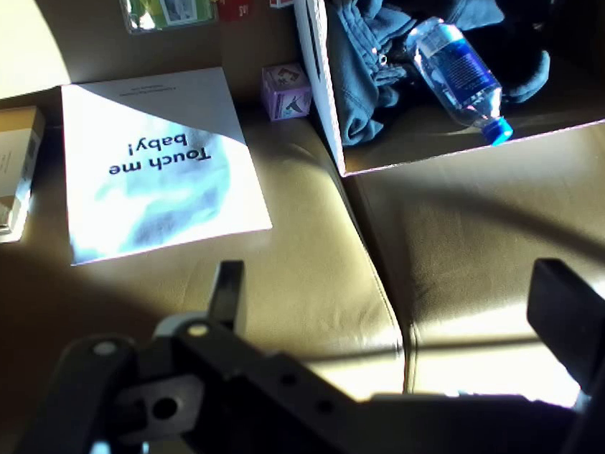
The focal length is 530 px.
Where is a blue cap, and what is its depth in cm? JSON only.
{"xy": [498, 130], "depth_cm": 64.6}
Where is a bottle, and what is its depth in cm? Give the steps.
Position in the image: (466, 87)
Edge pixels: (418, 23), (506, 140)
Size in the image = sqrt((506 - 418)**2 + (140 - 23)**2) = 146 px
True size ~ 18.5 cm
Distance = focal length * true size / size in the image = 530 * 18.5 / 146 = 67.2 cm
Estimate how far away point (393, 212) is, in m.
0.68
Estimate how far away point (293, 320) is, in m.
0.59
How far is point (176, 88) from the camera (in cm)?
76.0
